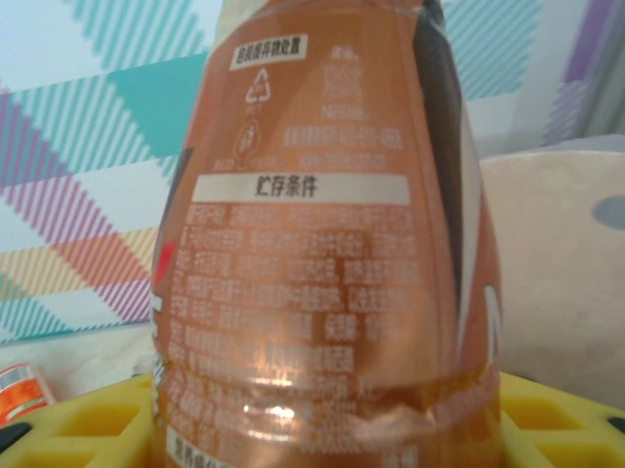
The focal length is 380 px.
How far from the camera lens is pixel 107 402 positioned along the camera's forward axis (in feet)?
0.23

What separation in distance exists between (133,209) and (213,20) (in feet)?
0.73

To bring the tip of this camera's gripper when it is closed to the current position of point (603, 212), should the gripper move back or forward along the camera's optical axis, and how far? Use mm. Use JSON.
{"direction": "forward", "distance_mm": 134}

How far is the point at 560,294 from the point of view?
0.28m

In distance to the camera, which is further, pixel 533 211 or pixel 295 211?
pixel 533 211

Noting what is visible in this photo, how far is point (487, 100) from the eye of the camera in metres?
0.35

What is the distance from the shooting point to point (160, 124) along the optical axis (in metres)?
0.35

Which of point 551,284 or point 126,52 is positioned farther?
point 126,52

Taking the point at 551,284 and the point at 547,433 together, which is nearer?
the point at 547,433

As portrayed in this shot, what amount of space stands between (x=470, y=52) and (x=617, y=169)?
0.17 metres

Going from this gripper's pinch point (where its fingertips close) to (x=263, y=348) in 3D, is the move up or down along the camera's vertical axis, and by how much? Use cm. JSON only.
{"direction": "up", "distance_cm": 2.0}

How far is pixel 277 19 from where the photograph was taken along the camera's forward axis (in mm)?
66

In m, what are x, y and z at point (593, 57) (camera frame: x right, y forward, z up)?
(0.248, 0.331, 0.155)

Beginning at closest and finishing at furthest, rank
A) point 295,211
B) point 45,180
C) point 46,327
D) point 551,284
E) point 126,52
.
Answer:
point 295,211 → point 551,284 → point 126,52 → point 45,180 → point 46,327

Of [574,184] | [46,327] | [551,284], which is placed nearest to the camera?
[574,184]

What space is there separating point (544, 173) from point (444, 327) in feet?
0.69

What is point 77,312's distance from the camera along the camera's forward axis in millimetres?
555

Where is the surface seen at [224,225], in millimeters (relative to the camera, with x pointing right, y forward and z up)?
(-12, 57, 1)

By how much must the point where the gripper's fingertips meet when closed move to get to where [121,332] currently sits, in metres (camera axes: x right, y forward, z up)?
(-0.272, 0.461, -0.107)

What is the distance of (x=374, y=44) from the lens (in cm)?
6.1

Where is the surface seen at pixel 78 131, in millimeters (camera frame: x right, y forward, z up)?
(-210, 349, 96)

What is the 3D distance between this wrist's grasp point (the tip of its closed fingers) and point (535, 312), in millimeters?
276

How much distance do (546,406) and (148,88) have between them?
1.146 ft

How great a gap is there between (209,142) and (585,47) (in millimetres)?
391

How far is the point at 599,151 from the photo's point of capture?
209mm

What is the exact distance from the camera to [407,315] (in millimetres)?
52

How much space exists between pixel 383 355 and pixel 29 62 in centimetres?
37.6
